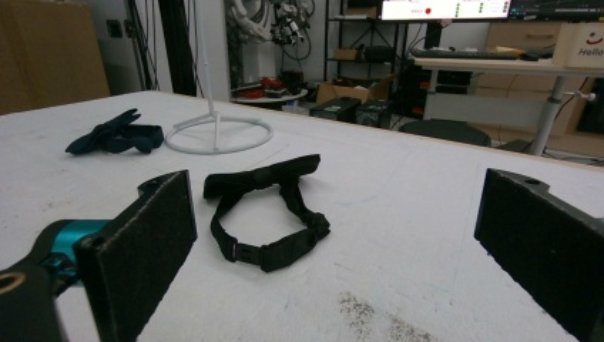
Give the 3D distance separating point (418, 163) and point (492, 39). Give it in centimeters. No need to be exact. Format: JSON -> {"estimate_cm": 219}
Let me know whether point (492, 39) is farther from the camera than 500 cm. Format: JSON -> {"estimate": false}
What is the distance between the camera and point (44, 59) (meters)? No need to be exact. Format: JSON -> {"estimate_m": 1.66}
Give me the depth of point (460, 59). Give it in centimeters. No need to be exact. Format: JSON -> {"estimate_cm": 131}
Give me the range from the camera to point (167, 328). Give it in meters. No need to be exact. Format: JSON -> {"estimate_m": 0.15}
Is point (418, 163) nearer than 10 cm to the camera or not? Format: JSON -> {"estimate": false}
